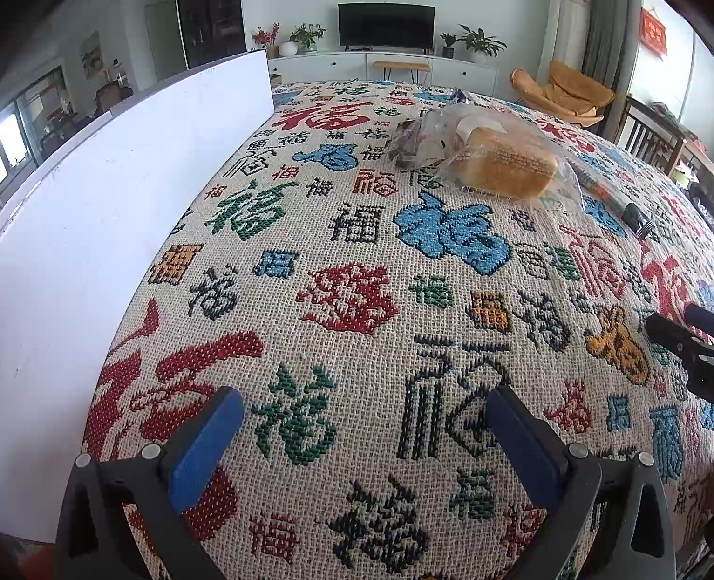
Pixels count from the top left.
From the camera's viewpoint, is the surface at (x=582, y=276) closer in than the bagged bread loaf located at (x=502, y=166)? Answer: yes
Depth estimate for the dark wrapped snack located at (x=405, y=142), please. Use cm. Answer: approximately 21.3 cm
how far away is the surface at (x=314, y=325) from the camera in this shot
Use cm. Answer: approximately 13.0 cm
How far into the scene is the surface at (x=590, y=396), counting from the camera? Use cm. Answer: approximately 9.7 cm
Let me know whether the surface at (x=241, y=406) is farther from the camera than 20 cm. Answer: no
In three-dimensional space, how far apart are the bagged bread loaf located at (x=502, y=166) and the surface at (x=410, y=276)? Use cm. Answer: approximately 11.0 cm
